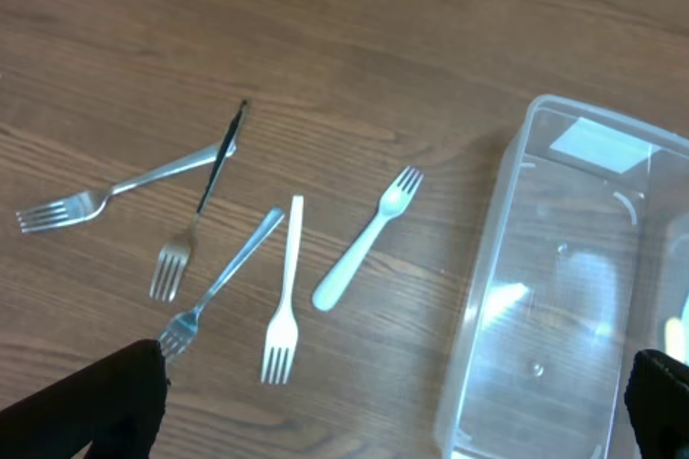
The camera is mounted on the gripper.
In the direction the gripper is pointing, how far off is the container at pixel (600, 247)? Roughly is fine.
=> Around 34 cm
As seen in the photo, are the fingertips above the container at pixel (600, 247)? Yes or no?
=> No
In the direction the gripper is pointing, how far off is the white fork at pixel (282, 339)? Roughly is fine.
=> Around 25 cm
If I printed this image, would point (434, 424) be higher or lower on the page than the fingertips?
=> Lower
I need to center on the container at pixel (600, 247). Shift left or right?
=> Right
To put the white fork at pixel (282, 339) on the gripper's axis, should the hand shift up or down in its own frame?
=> Down
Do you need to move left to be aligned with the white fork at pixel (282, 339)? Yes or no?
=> Yes
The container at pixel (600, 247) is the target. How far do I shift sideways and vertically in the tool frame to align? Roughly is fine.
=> 20 cm to the right, then 19 cm down
